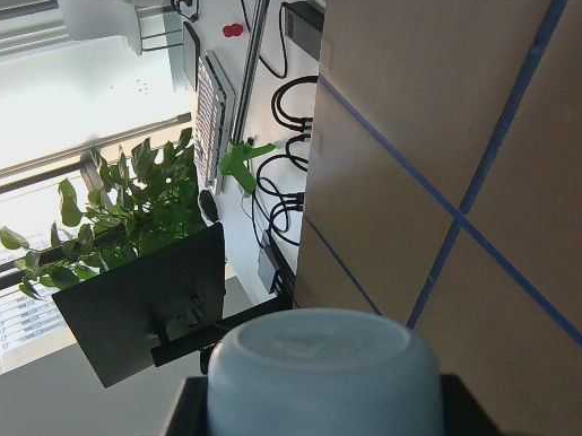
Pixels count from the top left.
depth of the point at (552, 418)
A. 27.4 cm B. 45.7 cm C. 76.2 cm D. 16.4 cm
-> B. 45.7 cm
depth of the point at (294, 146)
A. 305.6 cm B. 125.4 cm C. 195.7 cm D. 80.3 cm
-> D. 80.3 cm
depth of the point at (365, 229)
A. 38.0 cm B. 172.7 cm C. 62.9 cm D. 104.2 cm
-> C. 62.9 cm
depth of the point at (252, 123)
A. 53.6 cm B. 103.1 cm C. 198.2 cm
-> B. 103.1 cm
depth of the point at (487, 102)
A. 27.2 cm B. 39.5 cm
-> B. 39.5 cm
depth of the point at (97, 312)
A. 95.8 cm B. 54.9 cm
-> A. 95.8 cm
